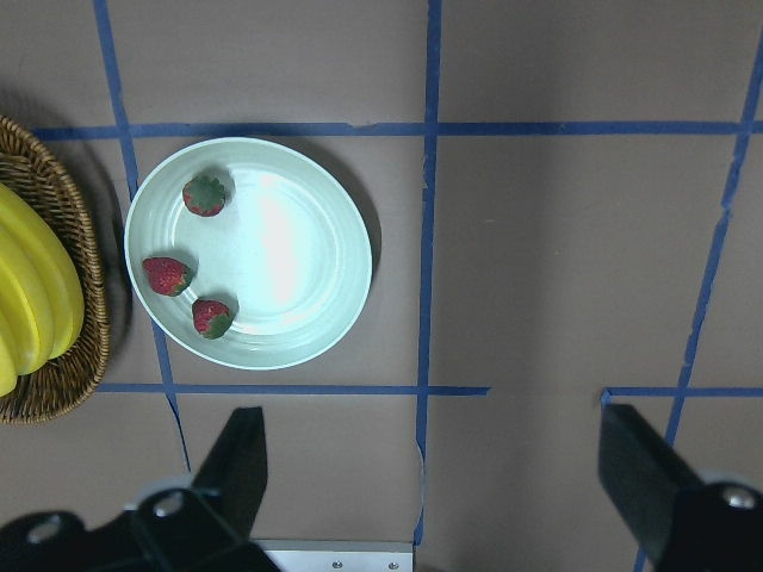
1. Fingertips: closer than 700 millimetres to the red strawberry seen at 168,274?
Yes
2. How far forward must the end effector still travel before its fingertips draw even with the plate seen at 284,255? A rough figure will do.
308 millimetres
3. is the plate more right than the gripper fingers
No
